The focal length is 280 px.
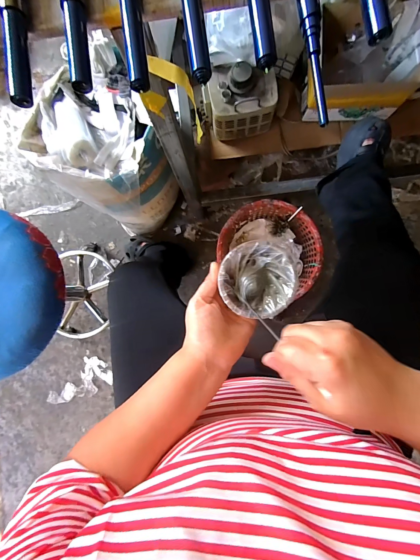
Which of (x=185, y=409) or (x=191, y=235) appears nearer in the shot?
(x=185, y=409)

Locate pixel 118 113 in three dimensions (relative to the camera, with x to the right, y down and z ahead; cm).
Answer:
(-21.8, -39.7, 66.0)

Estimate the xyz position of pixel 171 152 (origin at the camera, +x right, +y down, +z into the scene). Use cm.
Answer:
(-7.5, -24.9, 54.1)

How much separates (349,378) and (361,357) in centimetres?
1.8

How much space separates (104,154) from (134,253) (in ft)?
1.18

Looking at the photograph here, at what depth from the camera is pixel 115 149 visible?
26.22 inches

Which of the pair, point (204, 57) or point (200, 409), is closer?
point (204, 57)

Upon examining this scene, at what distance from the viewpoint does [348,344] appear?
199mm

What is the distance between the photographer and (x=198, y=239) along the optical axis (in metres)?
1.05

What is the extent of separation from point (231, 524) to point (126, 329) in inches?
16.13

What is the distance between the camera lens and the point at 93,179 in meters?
0.65

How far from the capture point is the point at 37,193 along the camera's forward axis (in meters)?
1.06

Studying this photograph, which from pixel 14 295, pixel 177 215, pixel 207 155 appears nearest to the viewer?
pixel 14 295

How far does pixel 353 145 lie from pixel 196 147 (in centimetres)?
47.0

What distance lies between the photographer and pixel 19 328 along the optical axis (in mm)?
487

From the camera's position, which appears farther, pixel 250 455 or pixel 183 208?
pixel 183 208

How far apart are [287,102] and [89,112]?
58.6 cm

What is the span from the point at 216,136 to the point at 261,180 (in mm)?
231

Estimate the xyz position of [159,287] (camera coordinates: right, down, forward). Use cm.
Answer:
(-10.3, 1.5, 56.7)

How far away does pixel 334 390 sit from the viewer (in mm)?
198

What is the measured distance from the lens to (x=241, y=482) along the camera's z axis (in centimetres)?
17.9

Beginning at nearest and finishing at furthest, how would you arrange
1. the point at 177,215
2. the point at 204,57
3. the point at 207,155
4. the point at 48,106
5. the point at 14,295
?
the point at 204,57
the point at 14,295
the point at 48,106
the point at 207,155
the point at 177,215

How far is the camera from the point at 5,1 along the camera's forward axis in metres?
0.23
